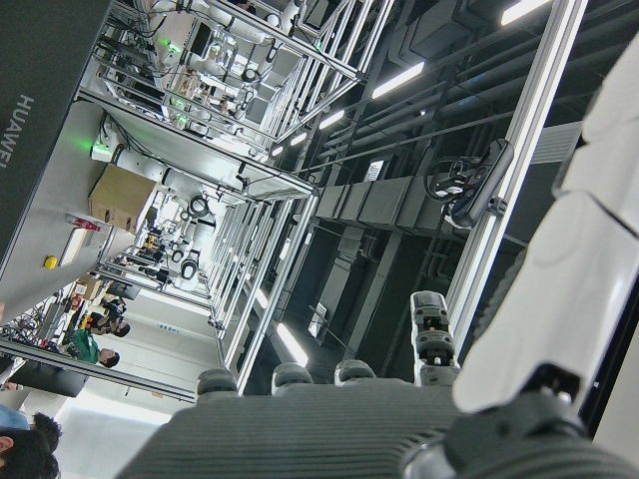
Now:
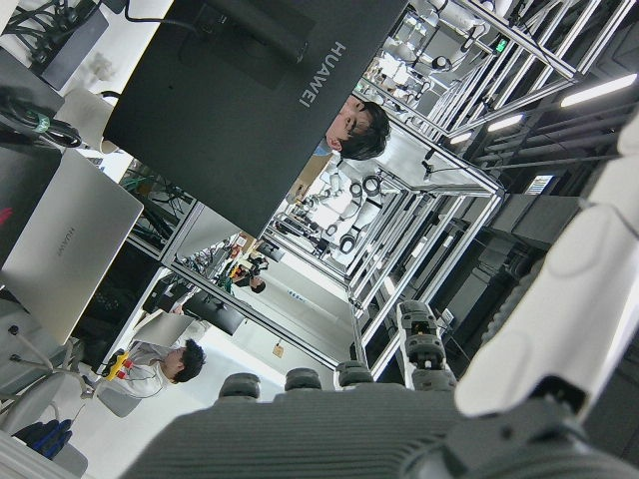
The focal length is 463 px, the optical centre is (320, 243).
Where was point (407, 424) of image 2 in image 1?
on the gripper
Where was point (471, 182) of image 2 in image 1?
[289, 186]
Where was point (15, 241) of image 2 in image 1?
out of view
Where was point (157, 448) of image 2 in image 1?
on the gripper
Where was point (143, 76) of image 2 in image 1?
out of view
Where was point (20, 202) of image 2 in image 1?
out of view
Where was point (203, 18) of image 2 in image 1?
out of view
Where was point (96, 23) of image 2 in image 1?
out of view
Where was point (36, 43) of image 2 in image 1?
out of view
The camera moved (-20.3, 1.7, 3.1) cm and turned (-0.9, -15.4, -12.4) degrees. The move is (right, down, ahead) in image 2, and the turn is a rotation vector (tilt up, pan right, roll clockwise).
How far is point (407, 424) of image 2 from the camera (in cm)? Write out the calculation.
Match in image 1: it moves with the camera, so can't triangulate
Depth ≈ 9.3 cm
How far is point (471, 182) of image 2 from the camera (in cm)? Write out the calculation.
Match in image 1: (289, 186)
Lens distortion: small
Corrected for the turn = (289, 186) rotated by (0.9, 15.4, 12.4) degrees = (428, 186)
Parallax in x = 428 − 471 = -43 px
Pixels from centre = 428 − 320 = 108 px
Depth = (focal length × move right − pixels from centre × move ahead) / parallax = (463 × (-20.3) − 108 × 3.1) / (-43) = (-9398.9 − 334.8) / (-43) = -9733.7 / (-43) = 226.4 cm
